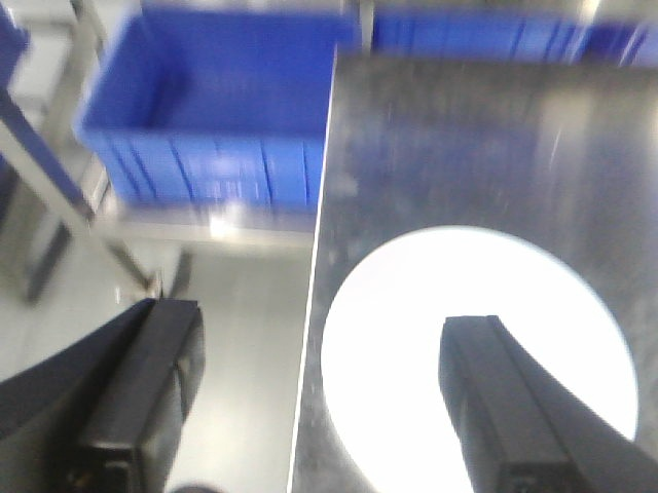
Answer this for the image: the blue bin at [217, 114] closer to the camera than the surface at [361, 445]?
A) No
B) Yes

A

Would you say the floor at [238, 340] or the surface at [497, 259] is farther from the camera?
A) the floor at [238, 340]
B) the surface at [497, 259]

A

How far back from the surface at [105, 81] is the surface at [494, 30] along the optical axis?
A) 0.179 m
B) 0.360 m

A

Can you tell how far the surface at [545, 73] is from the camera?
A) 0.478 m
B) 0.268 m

A

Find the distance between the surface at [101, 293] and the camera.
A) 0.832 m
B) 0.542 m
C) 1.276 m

C

